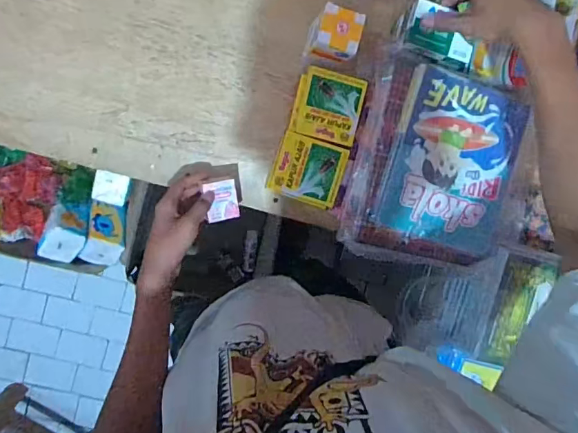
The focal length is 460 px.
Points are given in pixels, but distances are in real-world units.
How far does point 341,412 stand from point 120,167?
0.489 metres

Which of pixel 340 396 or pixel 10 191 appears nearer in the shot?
pixel 340 396

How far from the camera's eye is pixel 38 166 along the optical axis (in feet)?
3.716

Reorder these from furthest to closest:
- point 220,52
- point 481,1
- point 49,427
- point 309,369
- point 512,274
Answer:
point 49,427, point 220,52, point 512,274, point 481,1, point 309,369

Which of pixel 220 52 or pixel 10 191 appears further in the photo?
pixel 10 191

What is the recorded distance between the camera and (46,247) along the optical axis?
1107 mm

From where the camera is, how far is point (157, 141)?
67.4 centimetres

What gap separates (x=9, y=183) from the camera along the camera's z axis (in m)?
1.116

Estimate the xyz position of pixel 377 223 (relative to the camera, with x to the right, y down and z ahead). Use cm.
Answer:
(11.5, 0.9, 60.2)

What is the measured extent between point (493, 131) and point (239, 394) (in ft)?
1.488

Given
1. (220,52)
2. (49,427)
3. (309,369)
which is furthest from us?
(49,427)

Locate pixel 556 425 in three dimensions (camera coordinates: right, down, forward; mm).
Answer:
(172, 134, 298)

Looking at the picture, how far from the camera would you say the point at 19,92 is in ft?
2.128

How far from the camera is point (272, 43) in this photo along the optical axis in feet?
2.232

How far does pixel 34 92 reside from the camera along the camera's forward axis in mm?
650

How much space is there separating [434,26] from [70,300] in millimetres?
1320

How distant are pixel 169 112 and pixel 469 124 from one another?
41.5 centimetres

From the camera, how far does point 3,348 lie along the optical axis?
1.451 metres

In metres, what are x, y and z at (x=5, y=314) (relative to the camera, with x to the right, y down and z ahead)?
(-0.881, 0.303, 1.437)

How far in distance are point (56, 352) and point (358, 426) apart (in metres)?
1.399

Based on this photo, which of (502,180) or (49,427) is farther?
(49,427)

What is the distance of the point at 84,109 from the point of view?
658mm

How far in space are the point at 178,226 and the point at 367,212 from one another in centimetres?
24.1
